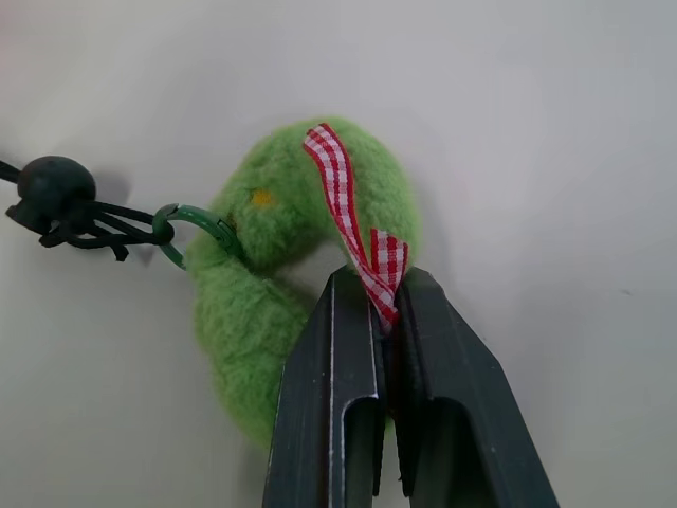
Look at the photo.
Figure out whether the green bobble at (248, 323) or the point at (116, 182) is nearer the camera.
Answer: the green bobble at (248, 323)
Give me the direct distance from the green bobble at (248, 323) to the point at (47, 176).
Answer: about 65 mm
Please verify whether the lens is less than 60 mm from the point at (250, 158). (yes/no)
Answer: no
How far is the point at (351, 134) from where the picture was taken?
Answer: about 93 mm
Could you tell me how far apart the point at (351, 134) and the point at (329, 169) really are?
Answer: about 12 mm
How far do you reckon the point at (250, 158) is from the point at (116, 182)?
Answer: about 42 mm
